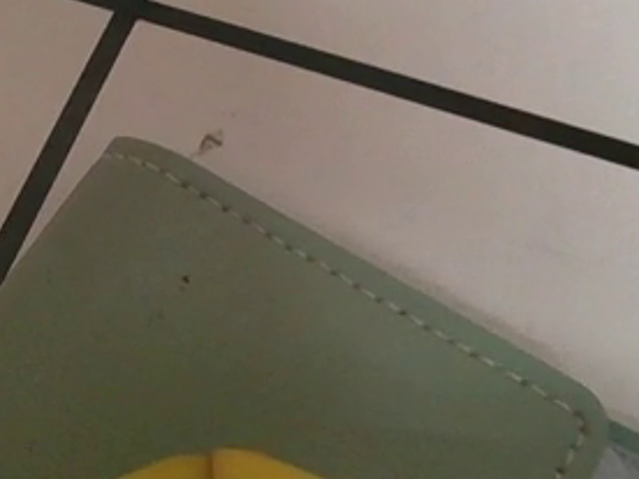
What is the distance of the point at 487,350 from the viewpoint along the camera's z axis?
4.20 inches

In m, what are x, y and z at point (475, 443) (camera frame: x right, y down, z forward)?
(0.016, 0.022, 0.103)

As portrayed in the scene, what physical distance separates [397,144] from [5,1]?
57 millimetres

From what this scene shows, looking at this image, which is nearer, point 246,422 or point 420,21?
point 246,422

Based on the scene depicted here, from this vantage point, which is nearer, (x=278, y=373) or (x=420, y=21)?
(x=278, y=373)

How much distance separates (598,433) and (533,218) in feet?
0.087

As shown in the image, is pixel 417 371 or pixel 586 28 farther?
pixel 586 28

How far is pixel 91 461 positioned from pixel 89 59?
0.172 feet

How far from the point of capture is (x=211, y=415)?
101 mm

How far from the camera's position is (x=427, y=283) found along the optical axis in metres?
0.112

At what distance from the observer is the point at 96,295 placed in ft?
0.341

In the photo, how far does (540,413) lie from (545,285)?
0.053 feet

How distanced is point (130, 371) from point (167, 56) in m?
0.043

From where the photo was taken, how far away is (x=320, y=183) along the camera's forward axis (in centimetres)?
11.5

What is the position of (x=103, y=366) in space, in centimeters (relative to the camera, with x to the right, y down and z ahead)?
(-2.4, 1.4, 10.1)

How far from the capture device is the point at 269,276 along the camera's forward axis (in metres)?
0.108

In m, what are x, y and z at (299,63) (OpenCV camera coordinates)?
(-0.003, -0.023, 0.121)

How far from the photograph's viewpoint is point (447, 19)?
0.125m

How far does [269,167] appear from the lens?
0.376 feet

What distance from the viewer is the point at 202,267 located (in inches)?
4.22

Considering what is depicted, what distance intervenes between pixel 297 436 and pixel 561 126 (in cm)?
5.2
